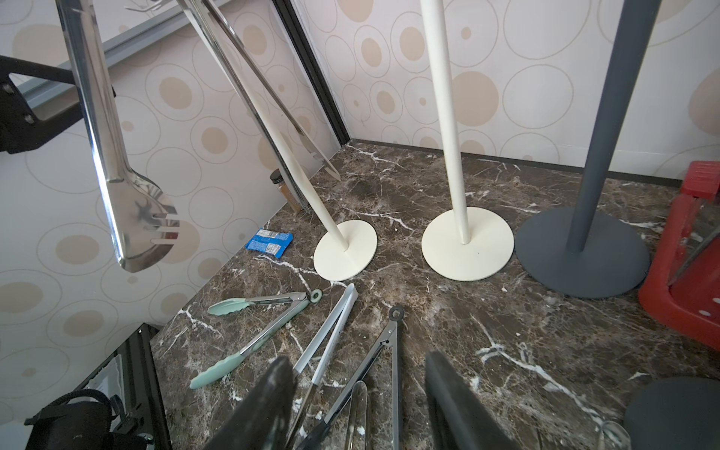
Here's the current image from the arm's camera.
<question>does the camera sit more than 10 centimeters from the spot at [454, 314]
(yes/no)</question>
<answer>Yes</answer>
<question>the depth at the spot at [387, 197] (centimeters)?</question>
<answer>Approximately 56.3 centimeters</answer>
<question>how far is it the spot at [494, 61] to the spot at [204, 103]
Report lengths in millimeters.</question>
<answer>Approximately 608 millimeters</answer>
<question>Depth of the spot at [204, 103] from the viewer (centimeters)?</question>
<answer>Approximately 58.2 centimeters</answer>
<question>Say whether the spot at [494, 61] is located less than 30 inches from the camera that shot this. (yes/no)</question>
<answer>Yes</answer>
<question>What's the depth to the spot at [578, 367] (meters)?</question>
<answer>Approximately 0.270 meters</answer>
